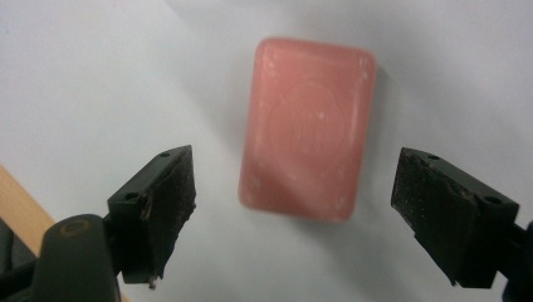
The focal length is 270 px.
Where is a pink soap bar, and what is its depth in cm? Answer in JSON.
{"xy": [307, 128], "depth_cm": 11.7}
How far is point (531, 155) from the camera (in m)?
0.139
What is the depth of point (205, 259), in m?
0.157
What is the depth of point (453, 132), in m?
0.141
